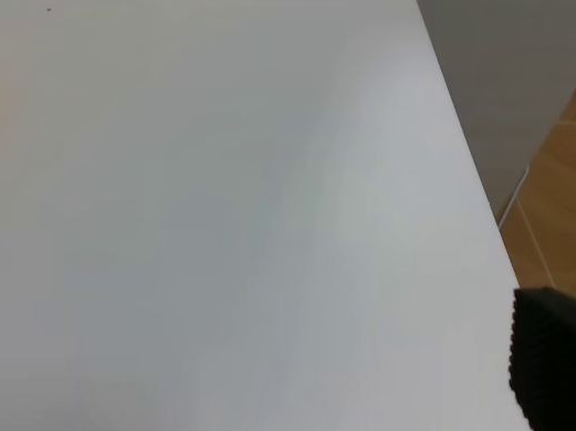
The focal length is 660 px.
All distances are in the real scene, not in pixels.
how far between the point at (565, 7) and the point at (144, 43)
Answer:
~51.3 centimetres
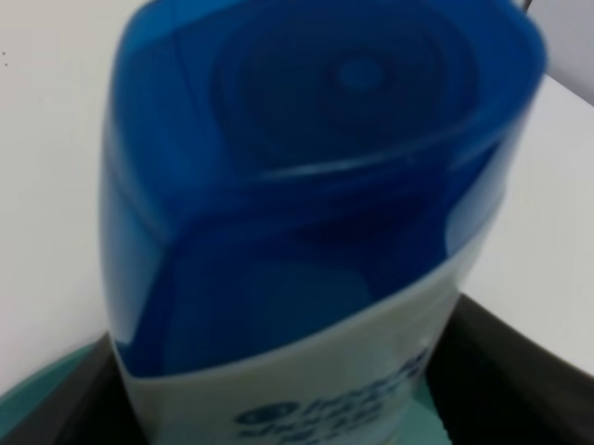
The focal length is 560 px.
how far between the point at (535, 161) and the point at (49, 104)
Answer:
~21.3 centimetres
